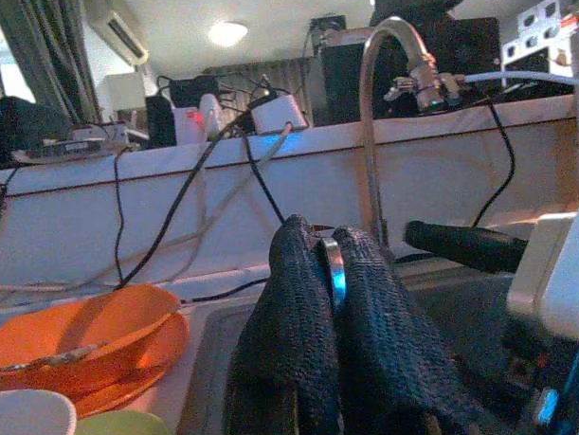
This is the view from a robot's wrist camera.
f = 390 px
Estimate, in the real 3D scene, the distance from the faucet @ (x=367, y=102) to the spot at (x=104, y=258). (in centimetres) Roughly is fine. About 44cm, straight-line.
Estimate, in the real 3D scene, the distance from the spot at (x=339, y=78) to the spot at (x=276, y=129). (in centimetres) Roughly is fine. About 20cm, straight-line.
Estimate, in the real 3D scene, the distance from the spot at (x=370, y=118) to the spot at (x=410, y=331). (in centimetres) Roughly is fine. About 51cm, straight-line.
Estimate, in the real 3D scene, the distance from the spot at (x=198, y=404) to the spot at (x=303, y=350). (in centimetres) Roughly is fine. About 32cm, straight-line.
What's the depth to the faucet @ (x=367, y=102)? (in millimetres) I'd estimate 529mm.
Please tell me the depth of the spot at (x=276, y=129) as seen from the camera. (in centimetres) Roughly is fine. That's 54cm.
